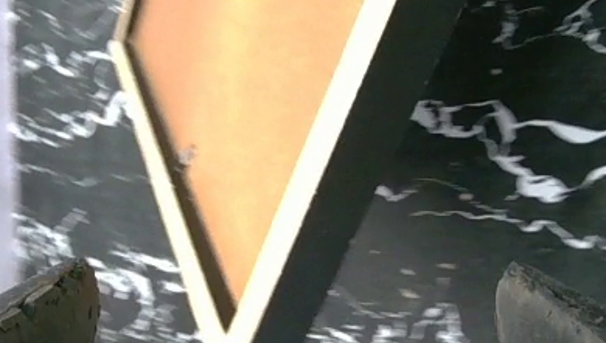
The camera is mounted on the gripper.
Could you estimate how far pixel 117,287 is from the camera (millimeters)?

537 millimeters

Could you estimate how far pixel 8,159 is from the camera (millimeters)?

648 millimeters

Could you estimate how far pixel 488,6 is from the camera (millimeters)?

315 millimeters

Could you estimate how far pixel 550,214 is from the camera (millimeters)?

300 millimeters

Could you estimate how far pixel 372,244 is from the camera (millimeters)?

367 millimeters

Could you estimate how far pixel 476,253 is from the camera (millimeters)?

325 millimeters

